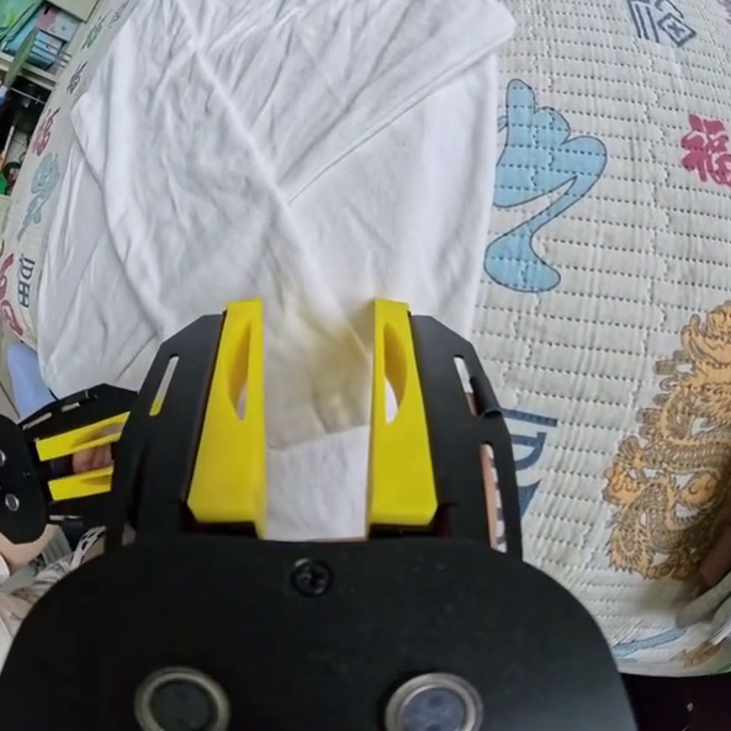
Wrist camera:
**How far into the scene is the spot at pixel [541, 385], counting from the camera?
A. 39.6 centimetres
B. 18.4 centimetres
C. 12.5 centimetres
D. 27.0 centimetres**
D

**How far apart are the spot at pixel [316, 253] and the spot at pixel [199, 112] in real space, point to point?
A. 25.5 centimetres
B. 53.5 centimetres**
A

**So how far is the spot at pixel [543, 448] from the spot at pixel [559, 318]?
A. 10.5 centimetres
B. 7.1 centimetres**
A

**What's the depth to the spot at pixel [328, 361]?
A. 29.7 centimetres
B. 43.3 centimetres**
A

